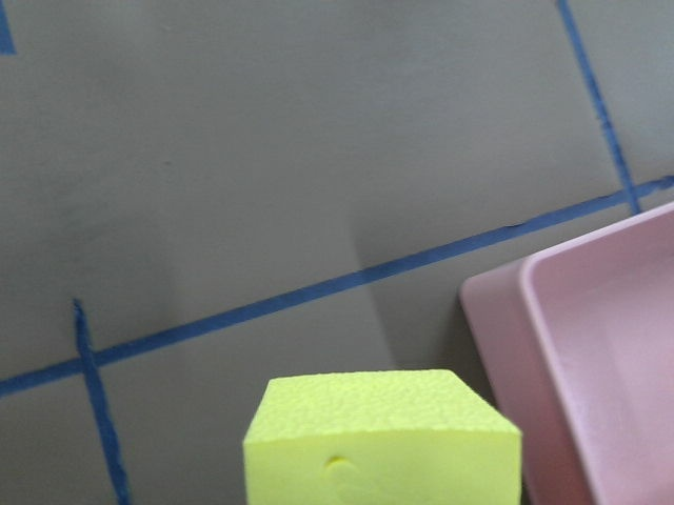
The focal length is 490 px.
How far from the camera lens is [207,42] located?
33.4 centimetres

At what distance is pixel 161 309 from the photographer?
30.9 cm

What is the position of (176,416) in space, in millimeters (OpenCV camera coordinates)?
(-100, 100, 303)

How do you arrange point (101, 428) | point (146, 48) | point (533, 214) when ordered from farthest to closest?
1. point (533, 214)
2. point (146, 48)
3. point (101, 428)

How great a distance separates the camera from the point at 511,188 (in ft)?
1.184

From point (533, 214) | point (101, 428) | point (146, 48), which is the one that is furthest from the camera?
point (533, 214)

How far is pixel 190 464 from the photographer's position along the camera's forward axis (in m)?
0.301

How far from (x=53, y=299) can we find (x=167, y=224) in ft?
0.267

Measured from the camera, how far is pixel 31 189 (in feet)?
0.997

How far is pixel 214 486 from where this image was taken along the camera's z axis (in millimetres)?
302

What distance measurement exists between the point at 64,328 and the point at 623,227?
1.059ft

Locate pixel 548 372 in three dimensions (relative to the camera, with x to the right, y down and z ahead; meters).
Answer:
(0.104, 0.058, 0.243)

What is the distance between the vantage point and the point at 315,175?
13.24 inches

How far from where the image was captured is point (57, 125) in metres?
0.311

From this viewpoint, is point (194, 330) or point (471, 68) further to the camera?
point (471, 68)

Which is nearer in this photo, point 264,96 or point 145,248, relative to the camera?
point 145,248

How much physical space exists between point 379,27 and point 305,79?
2.74 inches

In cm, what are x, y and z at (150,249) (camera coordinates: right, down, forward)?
(-11.9, -0.4, 31.2)

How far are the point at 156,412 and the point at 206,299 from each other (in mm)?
75

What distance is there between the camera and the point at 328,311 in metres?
0.327

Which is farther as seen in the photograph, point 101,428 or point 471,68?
point 471,68

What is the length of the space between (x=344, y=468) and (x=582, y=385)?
0.304 meters

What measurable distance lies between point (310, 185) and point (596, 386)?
0.250 meters
